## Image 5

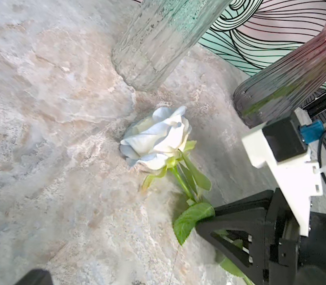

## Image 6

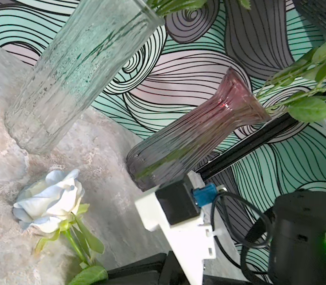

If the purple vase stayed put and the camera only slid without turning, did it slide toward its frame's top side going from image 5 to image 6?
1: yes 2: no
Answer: 1
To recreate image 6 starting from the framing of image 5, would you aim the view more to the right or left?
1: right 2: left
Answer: 1
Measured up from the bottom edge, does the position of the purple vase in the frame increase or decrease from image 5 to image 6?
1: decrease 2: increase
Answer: 1
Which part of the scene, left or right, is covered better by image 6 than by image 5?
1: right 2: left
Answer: 1
